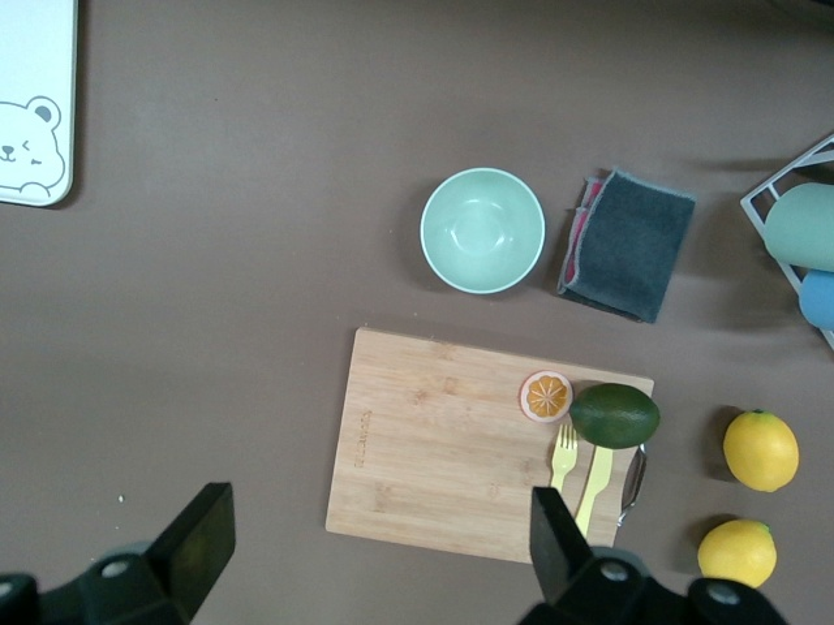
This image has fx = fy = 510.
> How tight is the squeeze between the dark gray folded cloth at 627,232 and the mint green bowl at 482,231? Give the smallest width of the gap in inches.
Roughly 1.3 in
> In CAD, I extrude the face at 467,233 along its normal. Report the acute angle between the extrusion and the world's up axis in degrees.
Roughly 5°
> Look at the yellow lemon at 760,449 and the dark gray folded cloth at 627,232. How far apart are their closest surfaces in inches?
Roughly 5.5 in
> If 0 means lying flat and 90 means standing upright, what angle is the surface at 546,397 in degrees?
Roughly 1°
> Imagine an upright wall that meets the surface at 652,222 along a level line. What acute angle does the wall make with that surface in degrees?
Roughly 84°
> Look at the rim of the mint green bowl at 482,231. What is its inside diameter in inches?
Roughly 4.4 in
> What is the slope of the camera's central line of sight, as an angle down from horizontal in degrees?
Roughly 82°
